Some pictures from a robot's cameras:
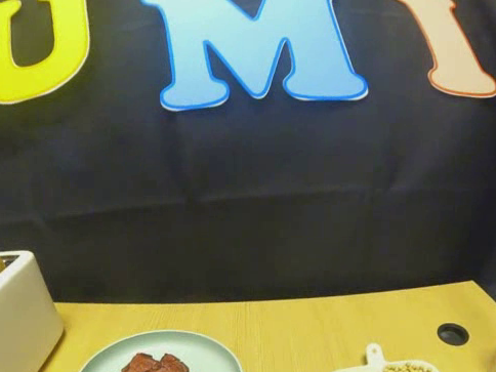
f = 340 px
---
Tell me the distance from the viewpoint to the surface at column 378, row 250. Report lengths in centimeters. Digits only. 54.6
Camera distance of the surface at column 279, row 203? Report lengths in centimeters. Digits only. 53.5
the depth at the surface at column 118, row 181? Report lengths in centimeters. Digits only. 52.3
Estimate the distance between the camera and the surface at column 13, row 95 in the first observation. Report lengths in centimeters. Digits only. 48.2
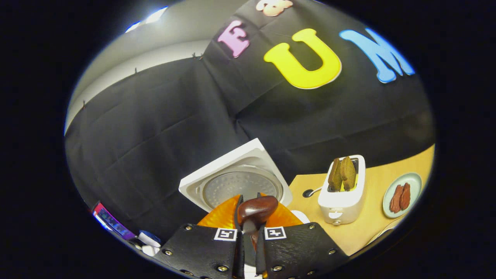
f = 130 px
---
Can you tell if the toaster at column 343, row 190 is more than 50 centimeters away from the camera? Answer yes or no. no
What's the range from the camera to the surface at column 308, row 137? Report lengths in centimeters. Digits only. 54.8
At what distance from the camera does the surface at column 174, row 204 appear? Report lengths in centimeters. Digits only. 58.5
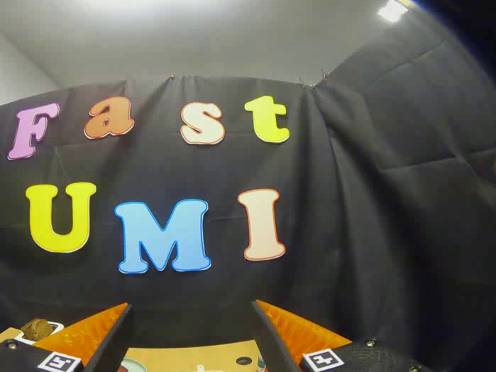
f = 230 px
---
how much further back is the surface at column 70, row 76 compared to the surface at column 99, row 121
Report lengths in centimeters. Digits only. 90.0
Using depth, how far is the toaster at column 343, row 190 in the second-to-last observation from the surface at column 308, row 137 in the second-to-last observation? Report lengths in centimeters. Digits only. 36.2
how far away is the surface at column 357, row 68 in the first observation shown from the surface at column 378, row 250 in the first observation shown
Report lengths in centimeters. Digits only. 35.1
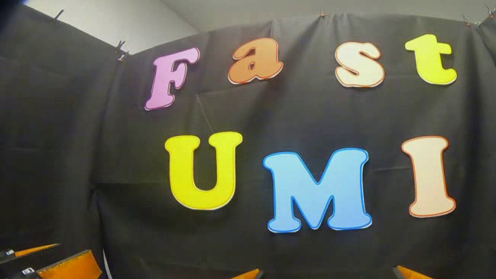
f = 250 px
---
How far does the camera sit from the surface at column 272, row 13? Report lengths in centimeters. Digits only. 219.4
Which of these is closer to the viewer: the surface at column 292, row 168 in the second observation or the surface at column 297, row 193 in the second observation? surface at column 297, row 193 in the second observation
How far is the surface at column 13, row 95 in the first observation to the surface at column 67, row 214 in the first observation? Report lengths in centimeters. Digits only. 28.5
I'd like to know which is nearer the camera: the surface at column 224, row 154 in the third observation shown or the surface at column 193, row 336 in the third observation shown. surface at column 193, row 336 in the third observation shown
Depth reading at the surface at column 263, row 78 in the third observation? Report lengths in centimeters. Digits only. 119.9
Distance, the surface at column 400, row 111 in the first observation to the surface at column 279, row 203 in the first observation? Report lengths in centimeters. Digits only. 28.6
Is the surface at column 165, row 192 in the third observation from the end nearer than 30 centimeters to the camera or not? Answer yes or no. no
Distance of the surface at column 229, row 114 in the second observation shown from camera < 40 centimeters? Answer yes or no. no
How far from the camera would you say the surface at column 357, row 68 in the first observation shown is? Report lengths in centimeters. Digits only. 51.1
